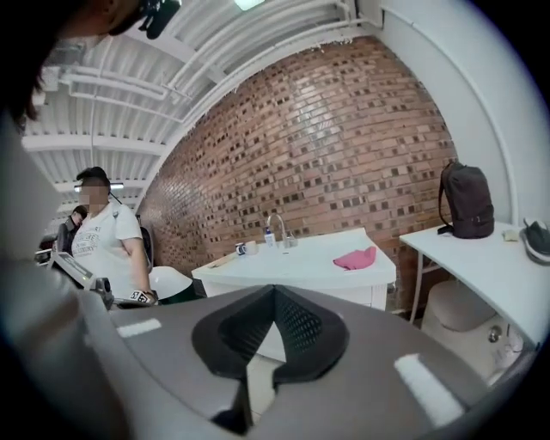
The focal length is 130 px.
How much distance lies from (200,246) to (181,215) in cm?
58.8

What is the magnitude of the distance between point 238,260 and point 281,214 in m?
0.456

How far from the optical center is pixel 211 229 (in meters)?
1.336

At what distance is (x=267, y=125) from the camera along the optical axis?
3.003 ft

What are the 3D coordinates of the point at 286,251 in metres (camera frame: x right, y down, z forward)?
(0.070, 0.206, 0.838)

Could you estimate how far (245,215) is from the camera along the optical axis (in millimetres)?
1108

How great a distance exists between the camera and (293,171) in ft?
2.891

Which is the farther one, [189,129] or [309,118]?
[189,129]

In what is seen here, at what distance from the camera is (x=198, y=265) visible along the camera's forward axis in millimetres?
1583

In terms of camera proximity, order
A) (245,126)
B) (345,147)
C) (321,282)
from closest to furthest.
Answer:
(321,282) < (345,147) < (245,126)

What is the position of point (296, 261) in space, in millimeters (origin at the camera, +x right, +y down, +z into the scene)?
(102, 202, 610)

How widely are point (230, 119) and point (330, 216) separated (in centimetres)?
128.8

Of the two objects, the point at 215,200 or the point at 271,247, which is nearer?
the point at 271,247

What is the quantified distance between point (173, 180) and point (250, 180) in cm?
155.9

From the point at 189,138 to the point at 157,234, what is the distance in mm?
2196

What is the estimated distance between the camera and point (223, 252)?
4.260 feet

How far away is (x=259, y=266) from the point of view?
25.98 inches

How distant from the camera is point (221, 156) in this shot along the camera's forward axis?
1160 millimetres

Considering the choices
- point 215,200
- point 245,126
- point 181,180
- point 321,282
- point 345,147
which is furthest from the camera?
point 181,180

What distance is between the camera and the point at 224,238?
125.7 cm

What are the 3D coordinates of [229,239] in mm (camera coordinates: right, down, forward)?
(-463, 190, 1233)

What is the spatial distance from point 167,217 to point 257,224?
195.8cm

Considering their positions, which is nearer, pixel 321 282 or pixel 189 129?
pixel 321 282
